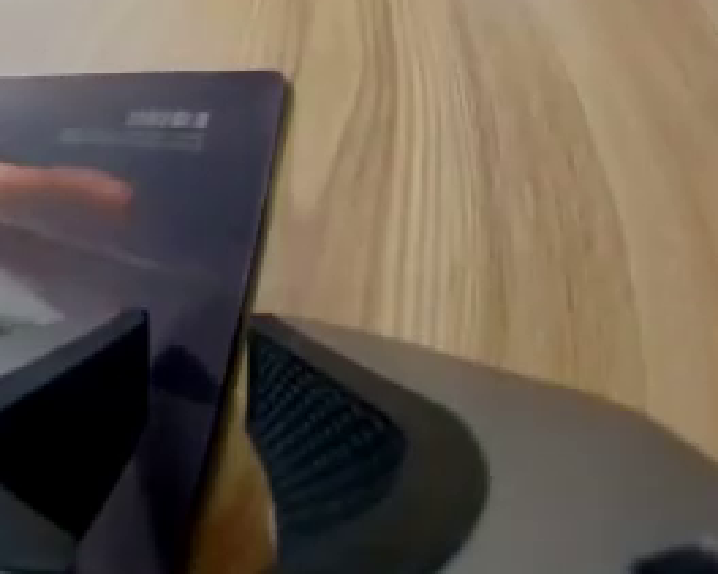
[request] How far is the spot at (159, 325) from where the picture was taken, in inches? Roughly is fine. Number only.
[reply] 5
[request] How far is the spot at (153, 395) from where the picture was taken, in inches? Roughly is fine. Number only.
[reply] 4
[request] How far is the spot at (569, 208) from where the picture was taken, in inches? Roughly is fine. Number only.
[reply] 6
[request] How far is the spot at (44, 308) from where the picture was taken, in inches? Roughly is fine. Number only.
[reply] 4
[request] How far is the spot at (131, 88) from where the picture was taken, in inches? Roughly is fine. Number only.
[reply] 6
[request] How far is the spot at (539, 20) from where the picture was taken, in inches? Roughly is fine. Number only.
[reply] 7
